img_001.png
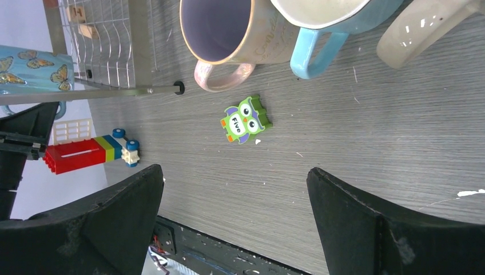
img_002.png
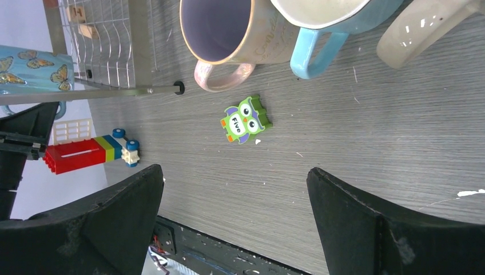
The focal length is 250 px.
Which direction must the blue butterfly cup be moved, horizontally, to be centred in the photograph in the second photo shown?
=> Right
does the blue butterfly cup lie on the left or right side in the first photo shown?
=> Left
